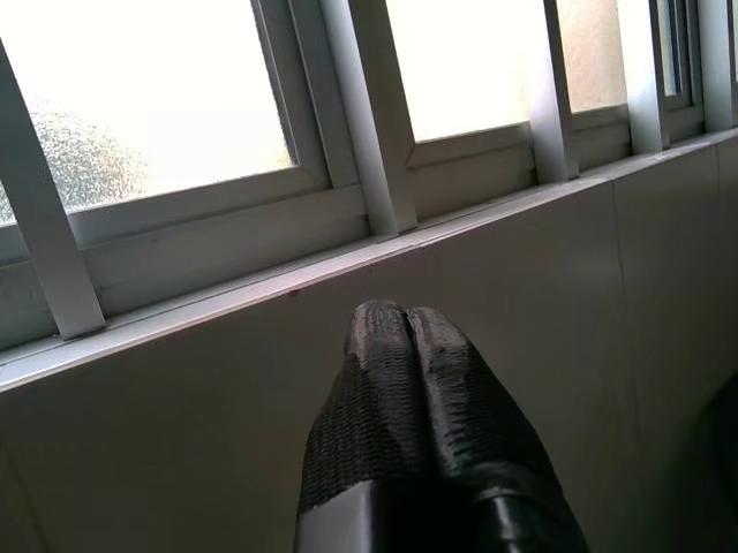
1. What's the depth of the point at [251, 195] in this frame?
28.9 cm, roughly.
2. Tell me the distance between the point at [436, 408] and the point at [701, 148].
I'd say 50.2 cm.
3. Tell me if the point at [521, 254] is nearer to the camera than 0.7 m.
Yes
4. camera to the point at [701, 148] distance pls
The depth is 43.8 cm.
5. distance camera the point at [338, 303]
22.0 cm.
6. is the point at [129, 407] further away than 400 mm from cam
No
